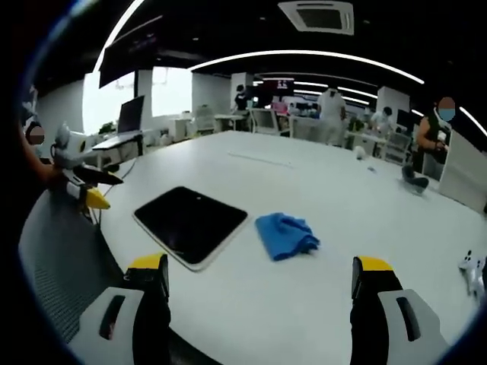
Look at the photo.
The real-world width of the crumpled blue cleaning cloth at (285, 235) is close to 8.4 centimetres.
The crumpled blue cleaning cloth at (285, 235) has a depth from the camera of 25.3 centimetres.
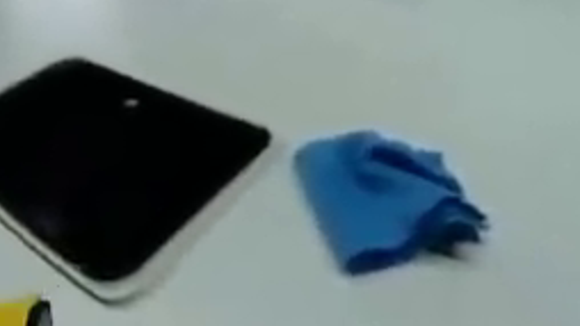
The real-world width of the cloth at (384, 199) is close to 8.5 centimetres.
The cloth at (384, 199) has a depth from the camera of 25.8 centimetres.
